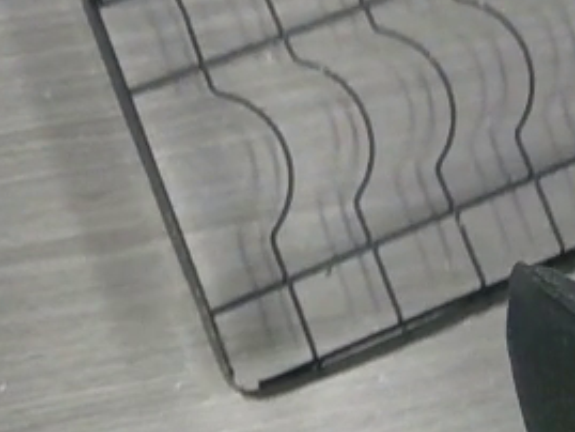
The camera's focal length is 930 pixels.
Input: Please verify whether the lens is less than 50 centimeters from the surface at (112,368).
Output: yes
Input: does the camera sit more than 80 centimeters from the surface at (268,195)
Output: no
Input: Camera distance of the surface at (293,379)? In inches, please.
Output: roughly 14.5 inches
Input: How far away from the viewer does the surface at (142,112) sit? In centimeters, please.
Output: roughly 37.6 centimeters
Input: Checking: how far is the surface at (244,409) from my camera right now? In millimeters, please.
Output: roughly 368 millimeters
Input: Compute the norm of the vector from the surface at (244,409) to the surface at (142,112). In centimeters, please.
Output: roughly 12.6 centimeters
